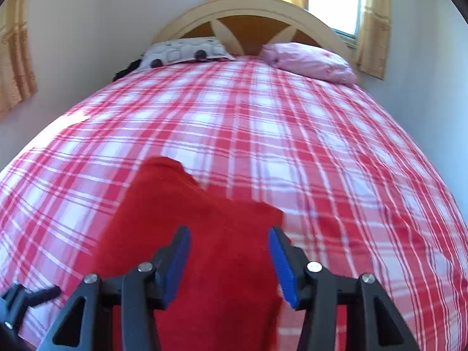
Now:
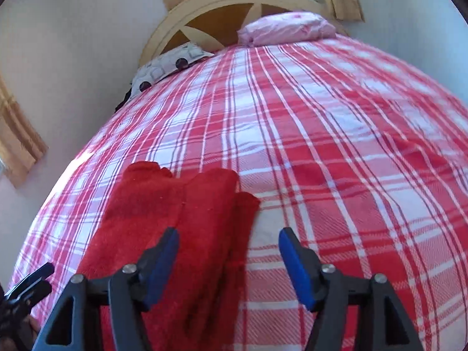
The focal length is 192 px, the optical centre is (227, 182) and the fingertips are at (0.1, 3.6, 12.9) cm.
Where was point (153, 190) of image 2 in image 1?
[183, 199]
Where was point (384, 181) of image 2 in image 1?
[379, 246]
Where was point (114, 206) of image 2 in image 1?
[132, 202]
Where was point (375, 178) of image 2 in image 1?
[374, 243]
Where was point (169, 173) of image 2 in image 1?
[194, 182]
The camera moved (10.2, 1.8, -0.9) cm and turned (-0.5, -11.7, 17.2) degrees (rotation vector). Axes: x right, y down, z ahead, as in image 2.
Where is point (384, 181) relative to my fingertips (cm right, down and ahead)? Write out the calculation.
Match in image 1: (379, 246)
Lens distortion: too large to triangulate
Depth ≈ 16.2 cm
Right of the camera ≈ 17.7 cm
Down from the camera ≈ 0.0 cm
From the fingertips = (right, down, depth) − fingertips = (17.7, 0.0, 16.2) − (0.1, 3.6, 12.9) = (17.6, -3.6, 3.3) cm
Between the fingers? no
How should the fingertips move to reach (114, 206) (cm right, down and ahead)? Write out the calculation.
Match in image 1: (132, 202)
Lens distortion: too large to triangulate
Depth ≈ 22.8 cm
Right of the camera ≈ -15.5 cm
Down from the camera ≈ 3.4 cm
From the fingertips = (right, down, depth) − fingertips = (-15.5, 3.4, 22.8) − (0.1, 3.6, 12.9) = (-15.6, -0.2, 9.9) cm
Between the fingers? no
